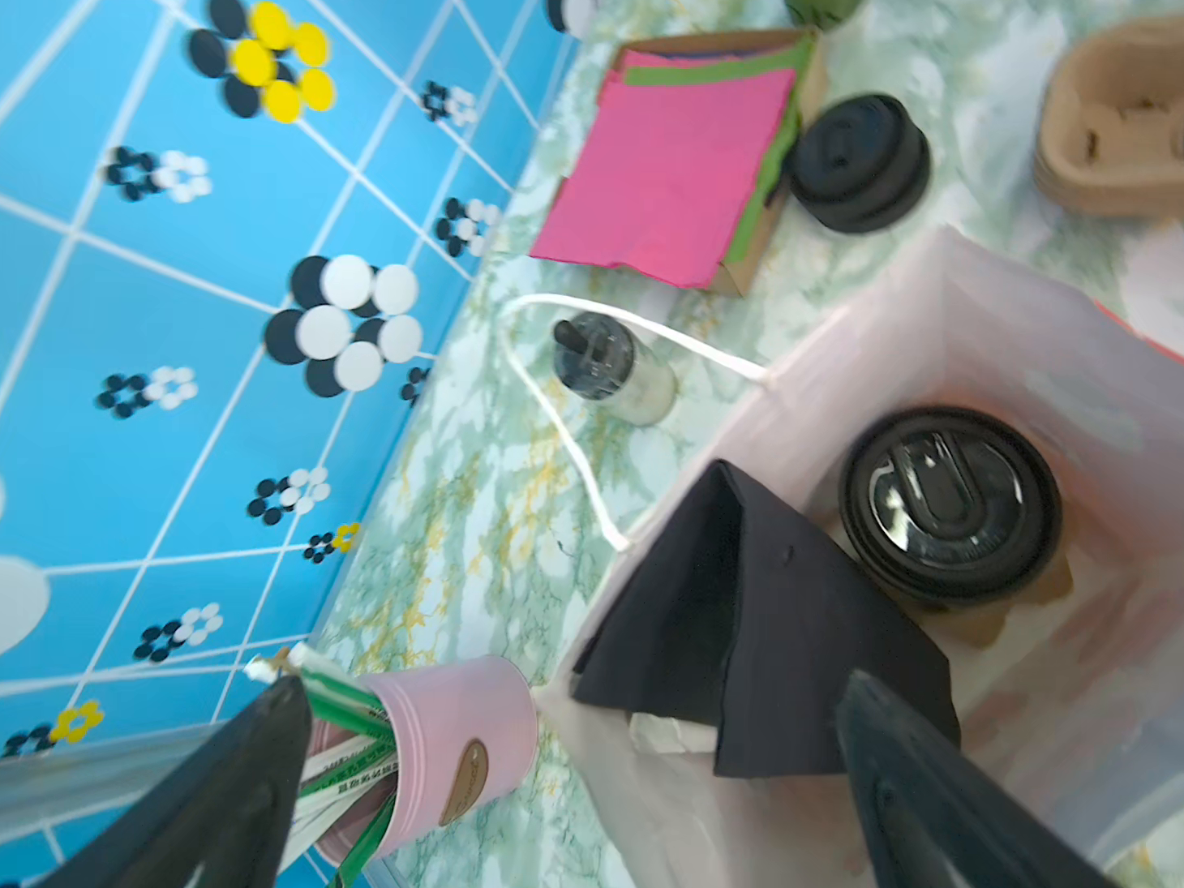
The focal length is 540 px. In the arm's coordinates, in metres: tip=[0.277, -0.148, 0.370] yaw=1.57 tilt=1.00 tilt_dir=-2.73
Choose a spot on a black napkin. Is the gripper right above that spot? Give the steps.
Black napkin: pixel (752, 612)
Where the gripper would land: (730, 676)
Error right in the picture ≈ 0.007 m
Error up in the picture ≈ 0.018 m
Picture right, in the arm's axes = (cos(yaw), sin(yaw)) = (cos(1.57), sin(1.57)) = (0.001, 1.000)
Picture up, in the arm's axes = (-sin(yaw), cos(yaw)) = (-1.000, 0.001)
Move = error right × picture right + error up × picture up = 0.007 × (0.001, 1.000) + 0.018 × (-1.000, 0.001) = (-0.018, 0.007) m
Goal = tip + move = (0.277, -0.148) + (-0.018, 0.007) = (0.259, -0.141) m
Length of the move = √((-0.018)² + 0.007²) = 0.019 m
Lined up (within 0.02 m)? 0.019 < 0.02, so yes
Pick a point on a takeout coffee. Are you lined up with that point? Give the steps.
Takeout coffee: pixel (950, 508)
Where the gripper would land: (730, 676)
Error right in the picture ≈ 0.075 m
Error up in the picture ≈ 0.061 m
Picture right, in the arm's axes = (cos(yaw), sin(yaw)) = (cos(1.57), sin(1.57)) = (0.001, 1.000)
Picture up, in the arm's axes = (-sin(yaw), cos(yaw)) = (-1.000, 0.001)
Move = error right × picture right + error up × picture up = 0.075 × (0.001, 1.000) + 0.061 × (-1.000, 0.001) = (-0.061, 0.075) m
Goal = tip + move = (0.277, -0.148) + (-0.061, 0.075) = (0.216, -0.073) m
Length of the move = √((-0.061)² + 0.075²) = 0.097 m
Lined up (within 0.02 m)? 0.097 ≥ 0.02, so no
